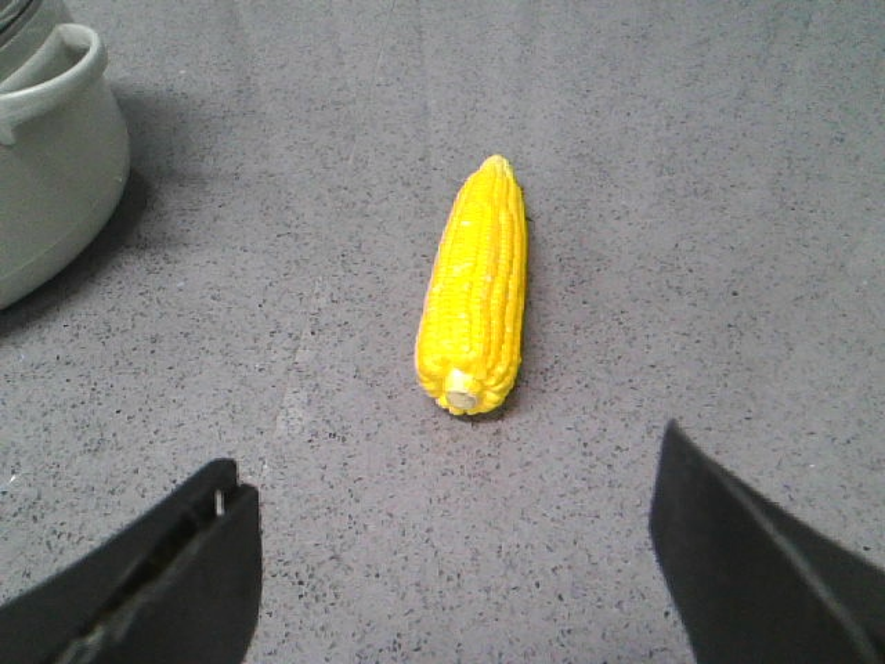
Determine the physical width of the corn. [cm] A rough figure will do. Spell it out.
five centimetres
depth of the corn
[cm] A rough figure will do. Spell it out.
thirty-one centimetres
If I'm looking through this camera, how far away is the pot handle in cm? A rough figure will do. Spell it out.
thirty-one centimetres
